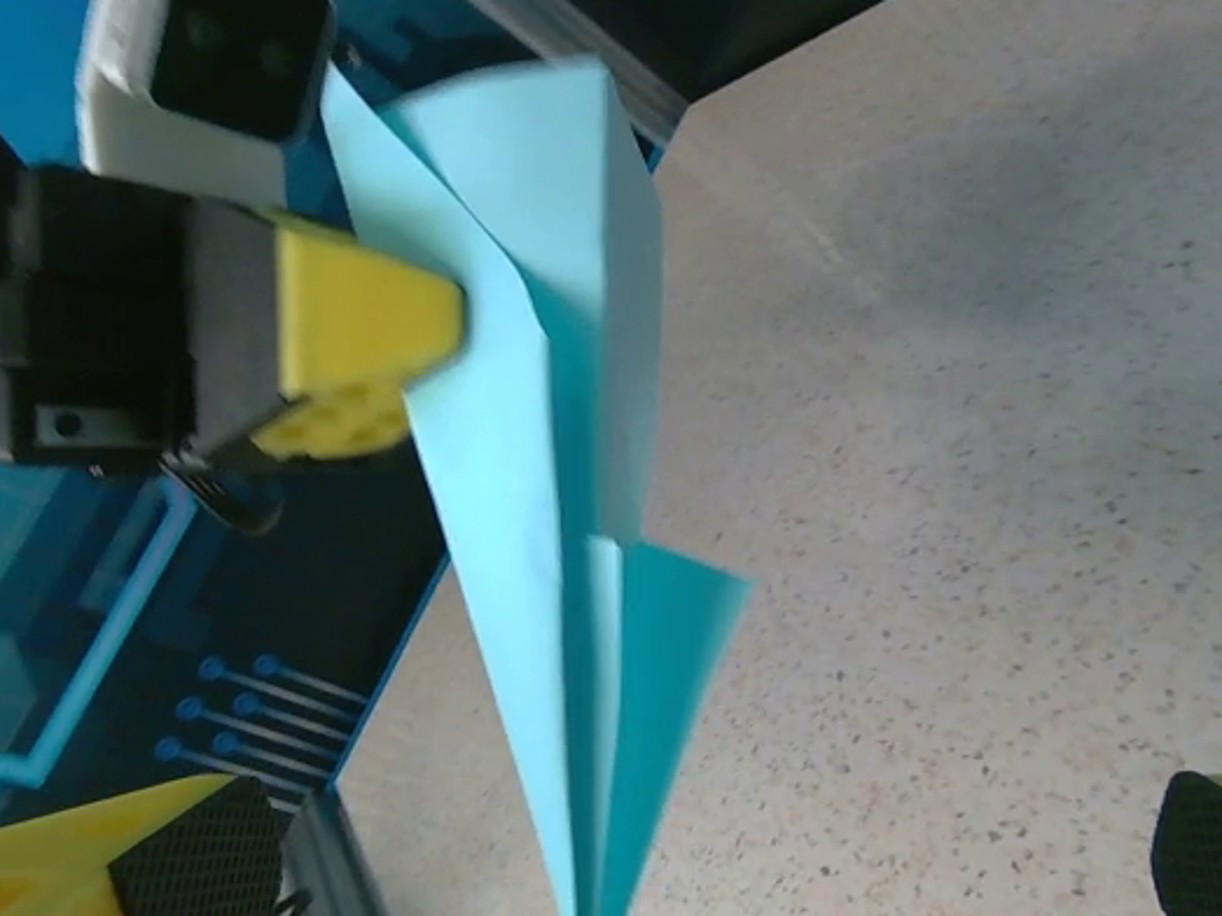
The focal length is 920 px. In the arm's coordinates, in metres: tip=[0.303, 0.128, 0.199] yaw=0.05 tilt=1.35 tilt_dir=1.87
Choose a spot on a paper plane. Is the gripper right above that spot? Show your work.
Paper plane: pixel (522, 568)
Going straight down, the gripper lands: below the image
Offset right in the image ≈ -0.064 m
Offset up in the image ≈ 0.077 m
Image right, in the arm's axes = (cos(yaw), sin(yaw)) = (cos(0.05), sin(0.05)) = (0.999, 0.050)
Image up, in the arm's axes = (-sin(yaw), cos(yaw)) = (-0.050, 0.999)
Move = offset right × image right + offset up × image up = -0.064 × (0.999, 0.050) + 0.077 × (-0.050, 0.999) = (-0.068, 0.074) m
Target = tip + move = (0.303, 0.128) + (-0.068, 0.074) = (0.235, 0.202) m
Length of the move = √((-0.068)² + 0.074²) = 0.100 m
Lined up (within 0.02 m)? 0.100 ≥ 0.02, so no
